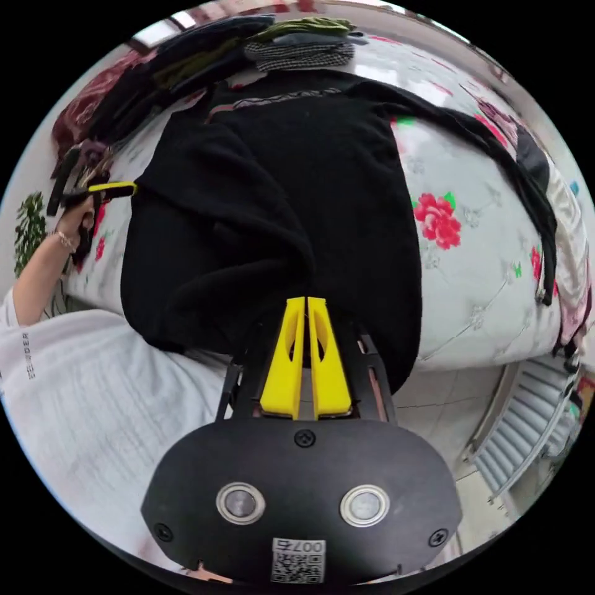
the surface at (405, 248)–the surface at (436, 347) distance: 11 cm.
3D dist the surface at (431, 344) to the surface at (405, 242): 11 cm.
the surface at (431, 344) depth from viewpoint: 15 cm.
